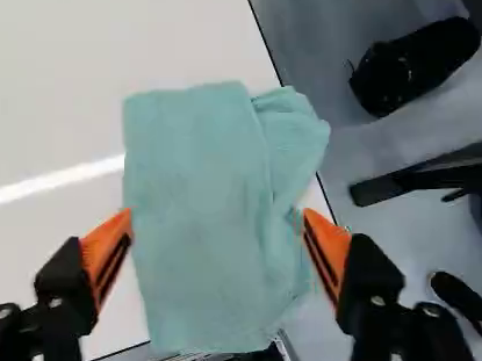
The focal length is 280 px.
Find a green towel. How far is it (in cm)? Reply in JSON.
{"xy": [222, 163], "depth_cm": 25.2}
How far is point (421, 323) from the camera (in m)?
0.084
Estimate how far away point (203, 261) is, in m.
0.241
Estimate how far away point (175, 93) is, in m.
0.281
